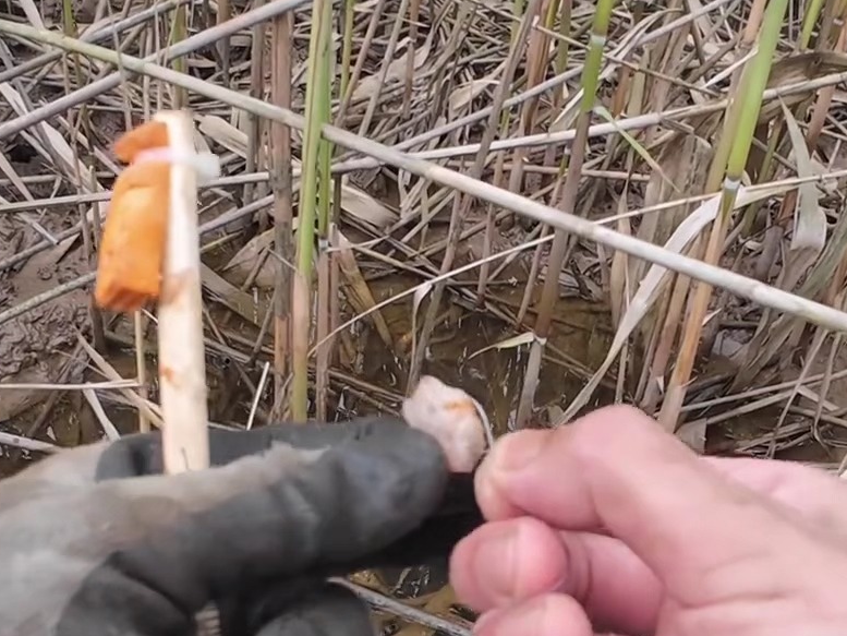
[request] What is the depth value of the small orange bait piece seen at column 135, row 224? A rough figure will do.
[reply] 32 centimetres.
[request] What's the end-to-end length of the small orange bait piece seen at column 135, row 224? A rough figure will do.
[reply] 4 centimetres.
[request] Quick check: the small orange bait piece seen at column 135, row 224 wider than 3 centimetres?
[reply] Nope.
